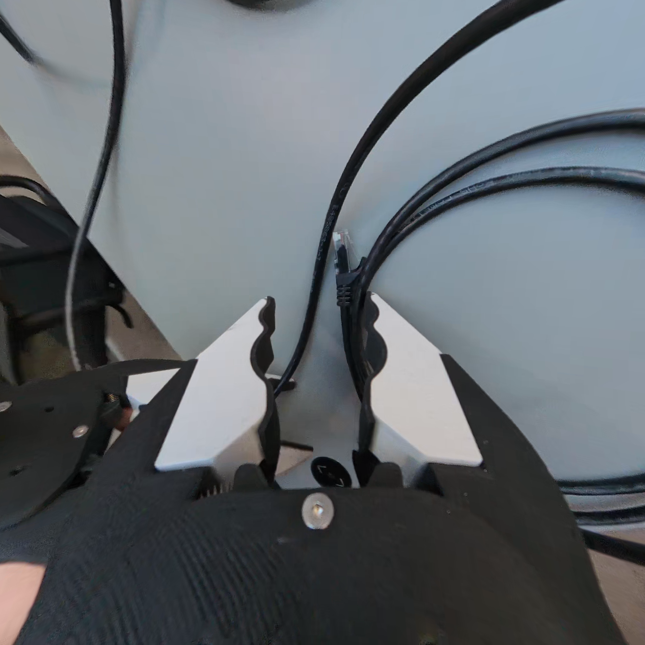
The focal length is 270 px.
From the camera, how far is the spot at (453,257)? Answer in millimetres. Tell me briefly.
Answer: The spot at (453,257) sits 130 millimeters from the camera.
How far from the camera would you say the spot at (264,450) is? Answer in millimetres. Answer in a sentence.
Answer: The distance from the camera to the spot at (264,450) comes out to 74 millimeters.
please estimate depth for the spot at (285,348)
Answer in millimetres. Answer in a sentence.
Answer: From the viewpoint of this photo, the spot at (285,348) is 193 millimeters away.
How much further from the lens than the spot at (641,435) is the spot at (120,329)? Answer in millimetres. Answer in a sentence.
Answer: The depth of the spot at (120,329) exceeds that of the spot at (641,435) by 1606 millimeters.
